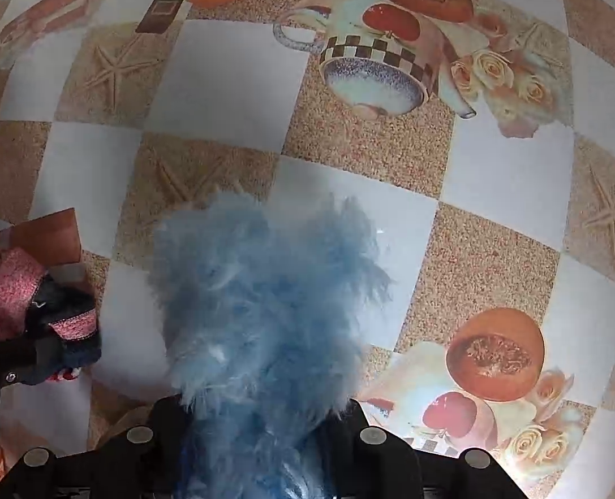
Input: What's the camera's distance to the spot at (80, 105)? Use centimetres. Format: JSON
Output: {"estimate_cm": 14.4}
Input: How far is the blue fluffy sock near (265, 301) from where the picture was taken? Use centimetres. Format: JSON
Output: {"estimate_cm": 9.4}
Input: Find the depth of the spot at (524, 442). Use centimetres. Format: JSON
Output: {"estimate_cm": 12.8}
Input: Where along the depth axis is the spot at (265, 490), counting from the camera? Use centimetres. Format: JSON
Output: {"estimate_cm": 7.7}
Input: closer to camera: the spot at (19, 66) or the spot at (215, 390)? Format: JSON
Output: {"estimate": "spot at (215, 390)"}
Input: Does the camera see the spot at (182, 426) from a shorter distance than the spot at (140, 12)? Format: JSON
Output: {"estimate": true}
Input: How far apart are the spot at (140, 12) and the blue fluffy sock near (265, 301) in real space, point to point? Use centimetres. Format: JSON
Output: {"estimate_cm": 17.0}
